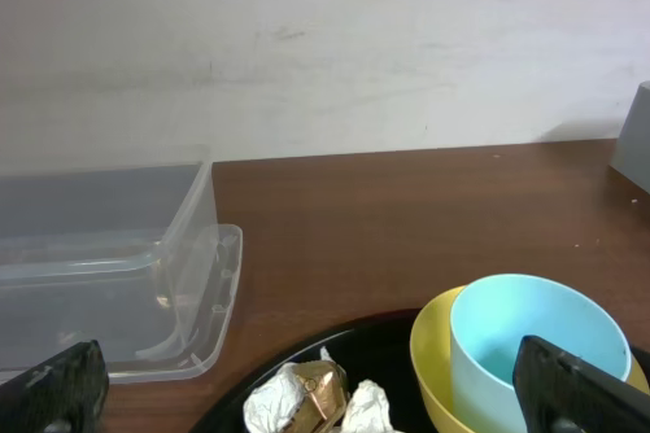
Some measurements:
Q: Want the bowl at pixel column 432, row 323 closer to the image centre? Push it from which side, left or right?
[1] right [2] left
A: 1
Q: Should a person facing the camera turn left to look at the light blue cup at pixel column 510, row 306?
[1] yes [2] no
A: 1
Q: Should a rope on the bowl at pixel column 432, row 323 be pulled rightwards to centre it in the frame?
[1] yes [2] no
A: 2
